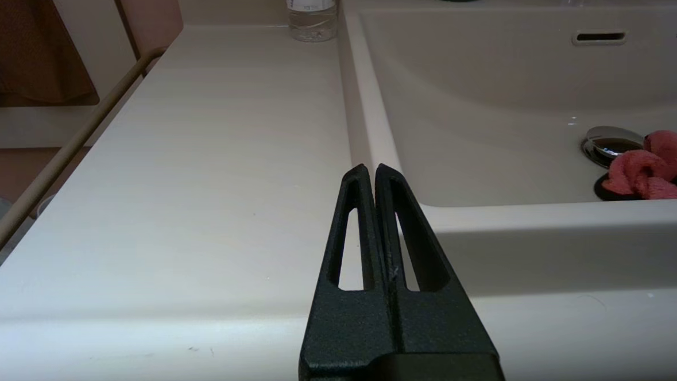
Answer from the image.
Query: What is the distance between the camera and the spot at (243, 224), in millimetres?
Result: 256 millimetres
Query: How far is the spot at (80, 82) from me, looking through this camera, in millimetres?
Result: 582 millimetres
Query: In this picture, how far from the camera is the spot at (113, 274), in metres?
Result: 0.223 metres
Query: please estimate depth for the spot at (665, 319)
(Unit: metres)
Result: 0.198 metres
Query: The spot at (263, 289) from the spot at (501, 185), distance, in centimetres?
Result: 25.5 centimetres
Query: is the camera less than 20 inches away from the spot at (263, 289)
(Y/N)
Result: Y
